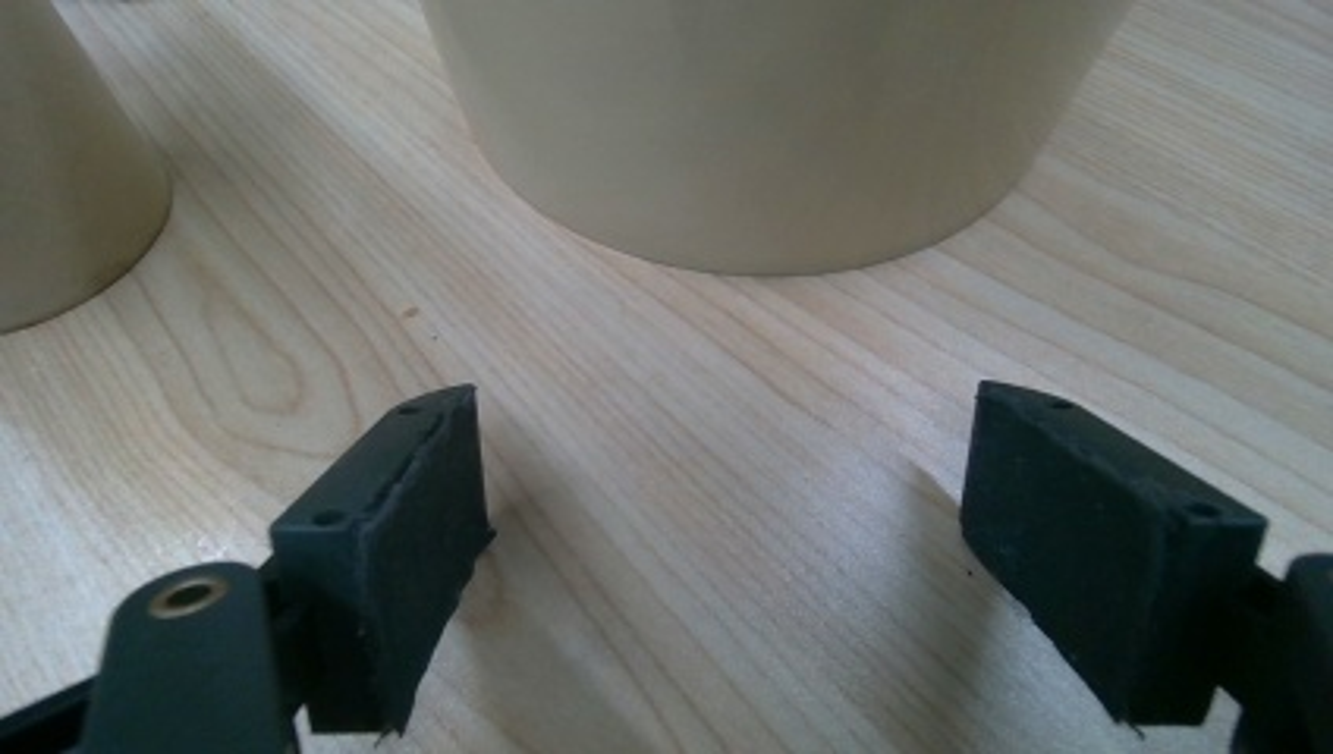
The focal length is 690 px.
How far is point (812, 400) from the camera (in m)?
0.114
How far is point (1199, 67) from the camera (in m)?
0.157
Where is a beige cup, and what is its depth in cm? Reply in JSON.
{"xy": [774, 136], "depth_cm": 9.9}
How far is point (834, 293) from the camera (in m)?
0.125
